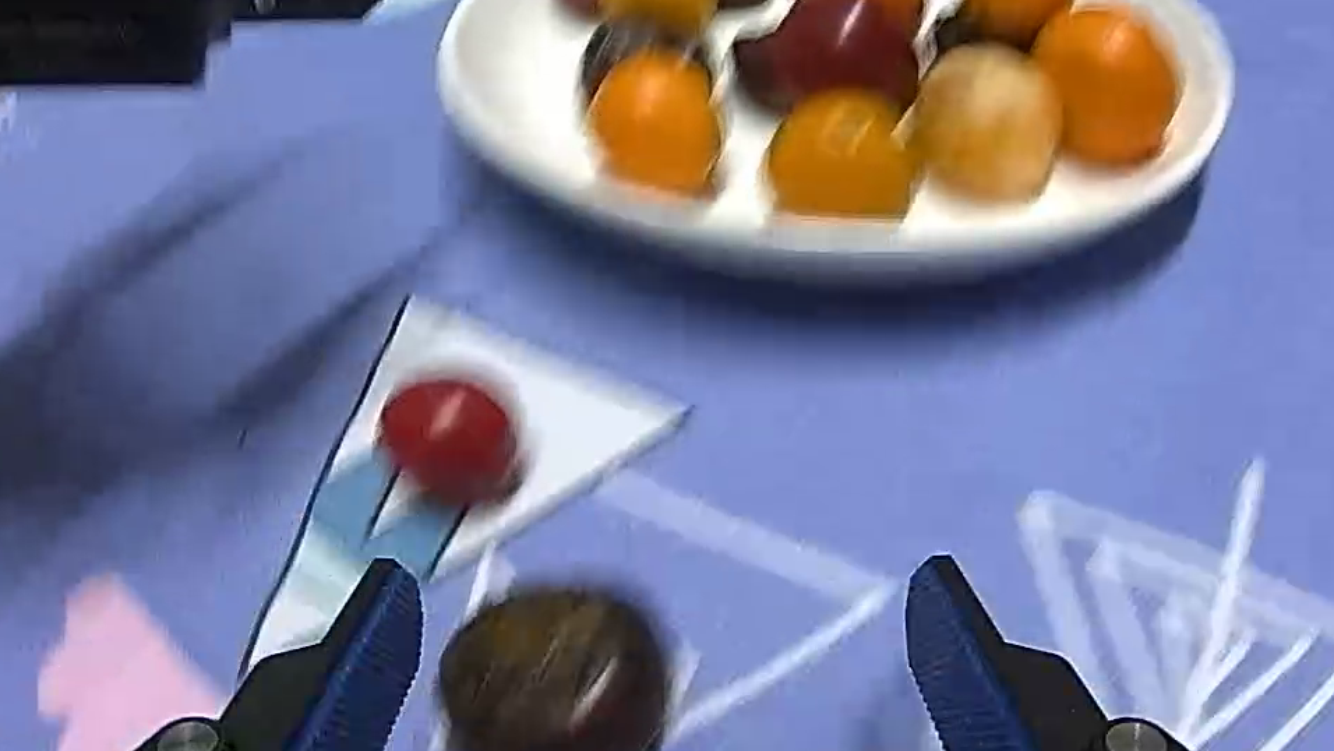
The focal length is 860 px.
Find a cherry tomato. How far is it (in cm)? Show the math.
Position in the image: (448, 430)
Edge pixels: (449, 376), (449, 504)
Size in pixels = 504 - 376 = 128 px
True size: about 2.7 cm
Depth = focal length * true size / size in pixels = 860 * 2.7 / 128 = 18.1 cm
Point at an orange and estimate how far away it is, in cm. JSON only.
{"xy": [1115, 70], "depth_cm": 20.0}
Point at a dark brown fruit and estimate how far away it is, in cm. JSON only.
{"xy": [557, 676], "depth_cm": 13.0}
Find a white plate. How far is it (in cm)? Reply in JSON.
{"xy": [510, 52], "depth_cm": 28.0}
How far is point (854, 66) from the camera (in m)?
0.204
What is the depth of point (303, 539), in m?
0.180
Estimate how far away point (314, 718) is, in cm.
8.1
